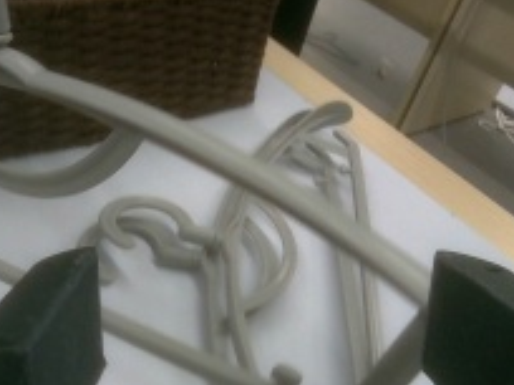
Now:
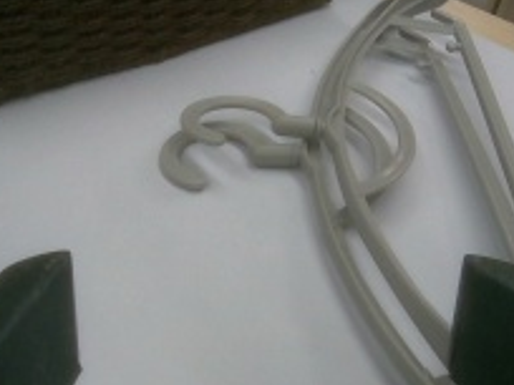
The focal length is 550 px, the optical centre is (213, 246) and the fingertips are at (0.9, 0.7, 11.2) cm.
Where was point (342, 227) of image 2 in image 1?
[223, 334]
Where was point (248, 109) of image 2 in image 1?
[161, 211]
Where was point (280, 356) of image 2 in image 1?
out of view
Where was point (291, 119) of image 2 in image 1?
[195, 229]
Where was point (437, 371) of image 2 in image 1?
out of view
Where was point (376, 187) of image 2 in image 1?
[256, 303]
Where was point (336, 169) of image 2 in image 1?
[226, 280]
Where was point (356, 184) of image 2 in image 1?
[239, 300]
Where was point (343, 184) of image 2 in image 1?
[229, 297]
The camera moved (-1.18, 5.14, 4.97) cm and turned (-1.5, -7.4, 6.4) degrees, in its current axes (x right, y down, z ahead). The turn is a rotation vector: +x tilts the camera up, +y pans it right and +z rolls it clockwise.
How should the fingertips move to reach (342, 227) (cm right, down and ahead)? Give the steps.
Match in image 1: (223, 334)
Lens distortion: small
With the camera's turn undone = (223, 334) rotated by (1.5, 7.4, -6.4) degrees = (303, 315)
Disparity in y = 315 - 227 = 88 px
Pixels from centre = 315 - 246 = 69 px
Depth = (focal length × move down - pixels from centre × move ahead) / disparity = (550 × 5.14 - 69 × 4.97) / 88 = (2827 - 342.93) / 88 = 2484.07 / 88 = 28.2 cm
Right of the camera = (x - centre x) × depth / focal length = (342 - 213) × 28.2 / 550 = 6.6 cm
Down from the camera = (y - centre y) × depth / focal length = (227 - 246) × 28.2 / 550 = -1.0 cm
Offset = (right, down, depth) - fingertips = (6.6, -1.0, 28.2) - (0.9, 0.7, 11.2) = (5.7, -1.7, 17.0) cm
Between the fingers? no
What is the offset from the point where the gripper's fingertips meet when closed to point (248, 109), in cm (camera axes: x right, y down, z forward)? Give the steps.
Match in image 1: (161, 211)
Lens distortion: small
With the camera's turn undone = (161, 211) rotated by (1.5, 7.4, -6.4) degrees = (228, 199)
Disparity in y = 199 - 109 = 90 px
Pixels from centre = 199 - 246 = -47 px
Depth = (focal length × move down - pixels from centre × move ahead) / disparity = (550 × 5.14 - (-47) × 4.97) / 90 = (2827 - (-233.59)) / 90 = 3060.59 / 90 = 34.0 cm
Right of the camera = (x - centre x) × depth / focal length = (248 - 213) × 34.0 / 550 = 2.2 cm
Down from the camera = (y - centre y) × depth / focal length = (109 - 246) × 34.0 / 550 = -8.5 cm
Offset = (right, down, depth) - fingertips = (2.2, -8.5, 34.0) - (0.9, 0.7, 11.2) = (1.3, -9.2, 22.8) cm
Between the fingers? no
